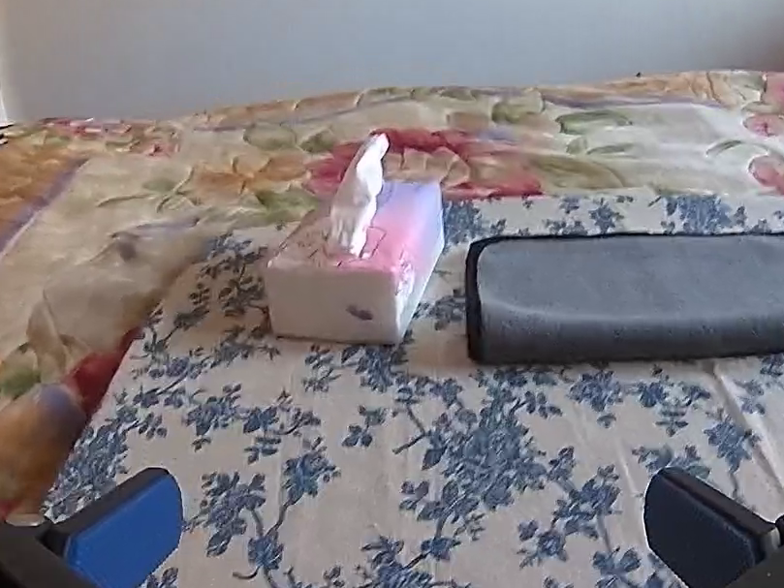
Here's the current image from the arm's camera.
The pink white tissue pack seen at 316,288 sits 45.0cm from the camera.
